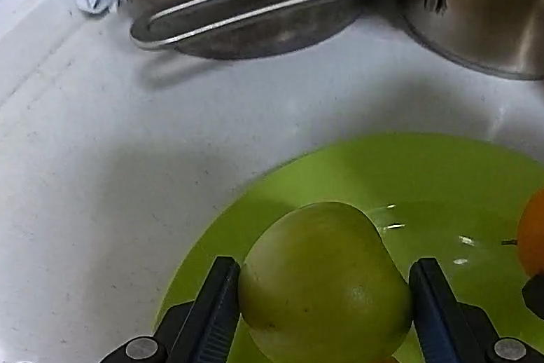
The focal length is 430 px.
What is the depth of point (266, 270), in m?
0.104
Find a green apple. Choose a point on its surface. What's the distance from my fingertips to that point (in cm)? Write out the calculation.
Where the fingertips would meet: at (324, 268), depth ≈ 13.1 cm
Green apple: at (323, 293), depth ≈ 9.7 cm
Ahead = object depth - fingertip depth = 9.7 - 13.1 = -3.4 cm
Right of the fingertips ≈ 0.0 cm
Down from the fingertips ≈ -0.3 cm
Distance = √(ahead² + right² + down²) = √((-3.4)² + 0.0² + (-0.3)²) = 3.4 cm
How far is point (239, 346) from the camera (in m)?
0.155
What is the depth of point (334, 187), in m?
0.192
